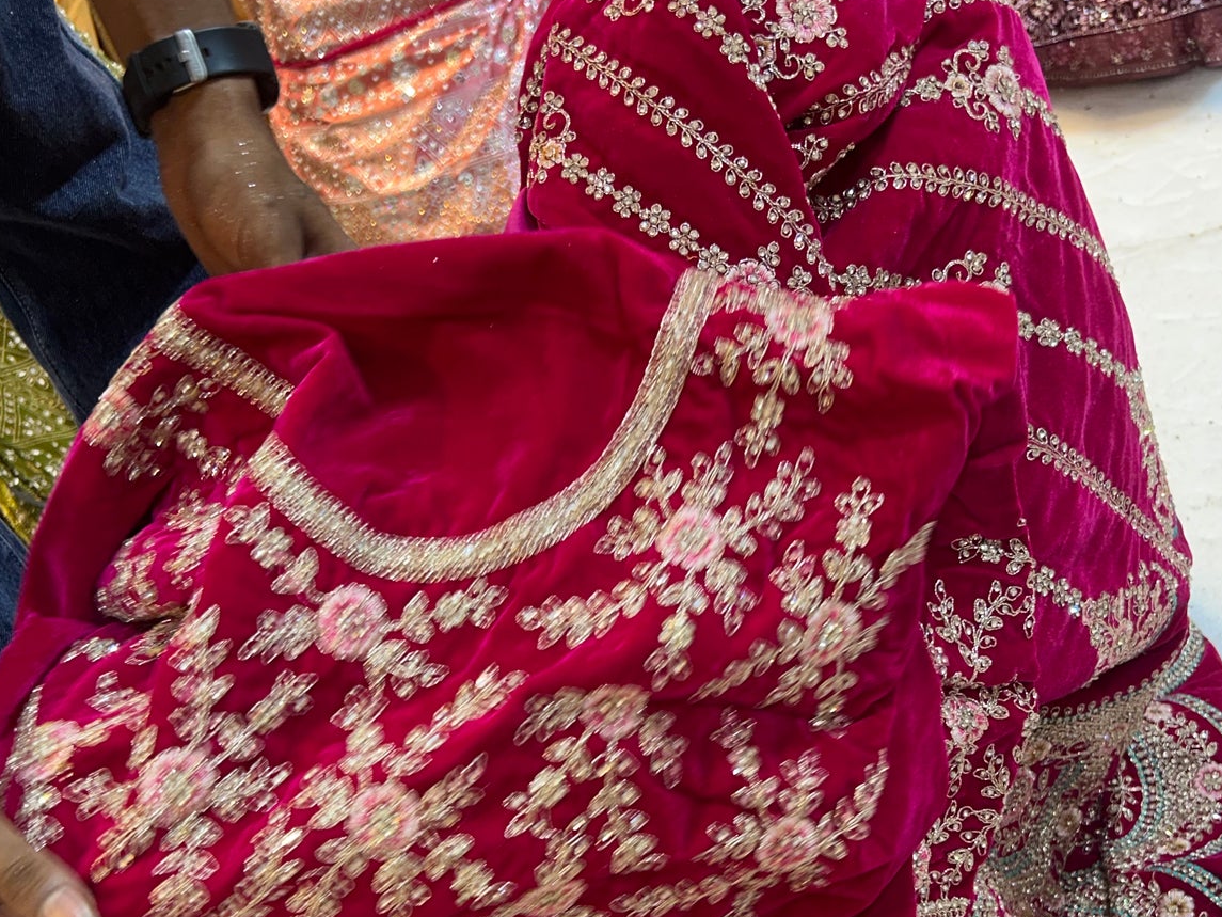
how far behind the point at (736,446), depth-wise, is the black wristwatch @ (194,67)?
(A) 24.8 cm
(B) 12.0 cm
-> (A) 24.8 cm
The black wristwatch @ (194,67) from the point at (129,812), distance?
(A) 28.0 cm
(B) 40.4 cm
-> (B) 40.4 cm
Please determine how far apart the point at (274,617) and the point at (736,446) are.
(A) 9.3 cm
(B) 5.8 cm
(C) 15.0 cm
(D) 24.1 cm
-> (C) 15.0 cm
Determine whether the point at (867,851) is located at a distance greater than 30 cm from the camera.
(A) No
(B) Yes
-> (B) Yes
What distance is the point at (129,812) from the camera at?
(A) 59.1 cm
(B) 97.1 cm
(C) 159.6 cm
-> (A) 59.1 cm
